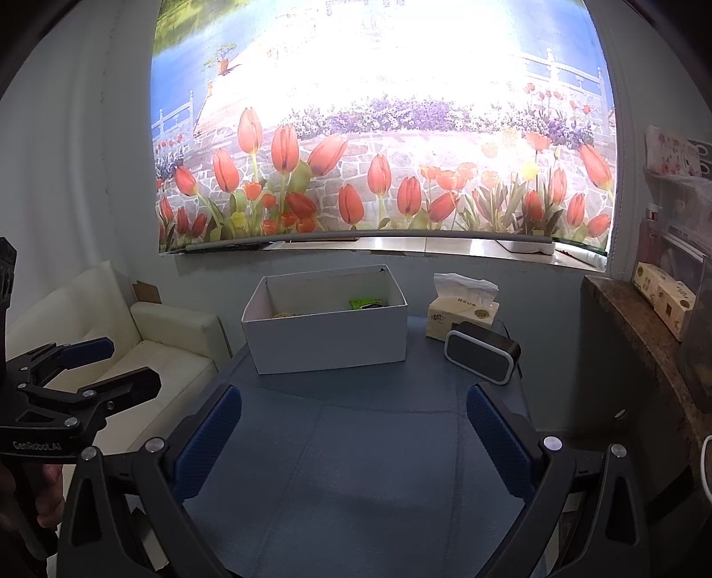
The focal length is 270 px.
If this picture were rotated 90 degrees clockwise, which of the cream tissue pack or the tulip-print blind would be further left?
the cream tissue pack

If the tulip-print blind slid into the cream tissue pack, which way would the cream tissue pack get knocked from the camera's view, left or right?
right

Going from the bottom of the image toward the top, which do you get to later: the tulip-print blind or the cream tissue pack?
the tulip-print blind

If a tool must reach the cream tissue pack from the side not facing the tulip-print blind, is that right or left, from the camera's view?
right

